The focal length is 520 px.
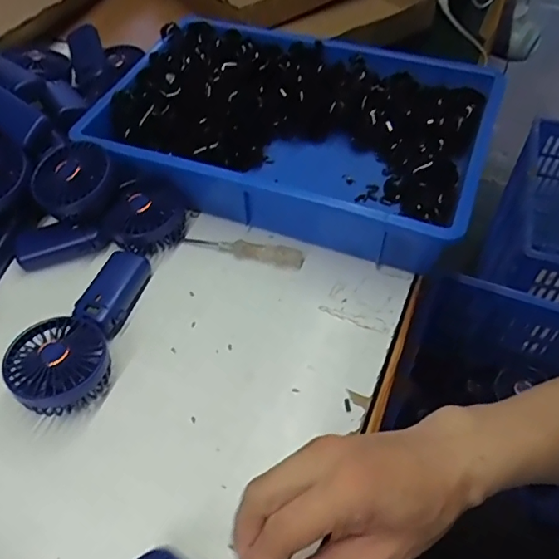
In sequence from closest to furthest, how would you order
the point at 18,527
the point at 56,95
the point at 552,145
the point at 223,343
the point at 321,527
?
the point at 321,527 → the point at 18,527 → the point at 223,343 → the point at 56,95 → the point at 552,145

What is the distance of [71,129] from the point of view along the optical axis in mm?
586

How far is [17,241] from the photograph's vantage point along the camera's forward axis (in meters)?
0.557

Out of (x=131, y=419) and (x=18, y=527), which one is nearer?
(x=18, y=527)

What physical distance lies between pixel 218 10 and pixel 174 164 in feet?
1.267

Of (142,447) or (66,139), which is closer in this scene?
(142,447)

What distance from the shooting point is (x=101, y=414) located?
0.454m

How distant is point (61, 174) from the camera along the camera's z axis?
1.754ft

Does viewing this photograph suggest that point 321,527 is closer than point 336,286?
Yes

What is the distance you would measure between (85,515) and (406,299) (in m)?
0.361

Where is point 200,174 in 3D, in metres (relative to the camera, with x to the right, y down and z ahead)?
(-0.082, -0.108, 0.543)

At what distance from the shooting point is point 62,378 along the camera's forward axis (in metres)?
0.430

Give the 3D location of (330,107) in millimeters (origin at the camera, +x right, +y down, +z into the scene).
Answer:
(62, -212, 656)

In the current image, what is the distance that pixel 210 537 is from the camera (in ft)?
1.288

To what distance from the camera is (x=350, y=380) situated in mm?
477

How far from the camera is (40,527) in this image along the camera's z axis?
0.395 m

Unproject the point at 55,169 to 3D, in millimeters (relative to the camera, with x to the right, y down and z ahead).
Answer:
(-233, -114, 537)

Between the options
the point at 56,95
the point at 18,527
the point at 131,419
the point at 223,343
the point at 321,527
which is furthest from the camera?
the point at 56,95

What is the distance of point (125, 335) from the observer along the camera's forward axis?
499 millimetres

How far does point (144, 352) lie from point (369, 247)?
0.248 meters

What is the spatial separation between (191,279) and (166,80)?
0.790 ft

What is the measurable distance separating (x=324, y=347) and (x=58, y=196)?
0.307 metres

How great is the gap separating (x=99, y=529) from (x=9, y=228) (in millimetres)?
344
